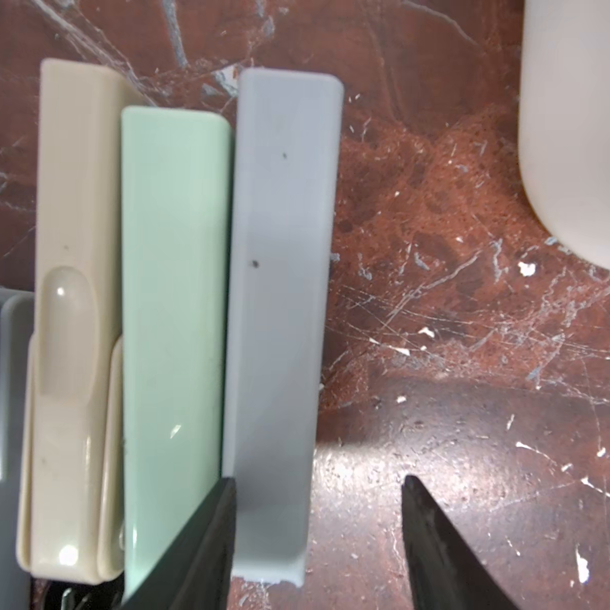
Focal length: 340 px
the grey pruning pliers physical width:
25 mm
object length the grey pruning pliers:
127 mm
depth to the grey pruning pliers:
90 mm
